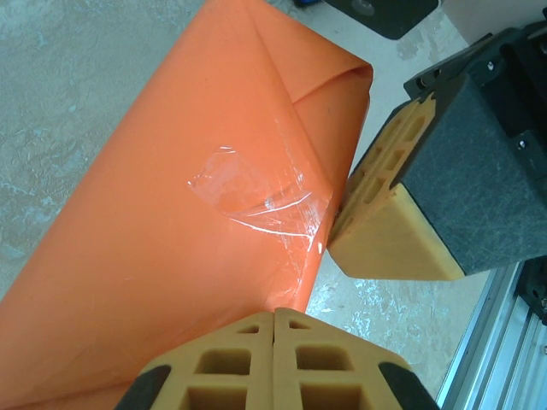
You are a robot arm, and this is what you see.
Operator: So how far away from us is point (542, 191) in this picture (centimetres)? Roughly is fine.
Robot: 10 cm.
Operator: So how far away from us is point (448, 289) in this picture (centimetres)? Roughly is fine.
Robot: 33 cm.
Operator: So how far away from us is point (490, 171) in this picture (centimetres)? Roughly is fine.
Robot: 9 cm.
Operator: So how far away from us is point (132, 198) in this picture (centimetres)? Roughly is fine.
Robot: 9 cm.
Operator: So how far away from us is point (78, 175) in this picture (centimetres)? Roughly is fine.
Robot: 22 cm.
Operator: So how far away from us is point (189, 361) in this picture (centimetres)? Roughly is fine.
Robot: 7 cm.
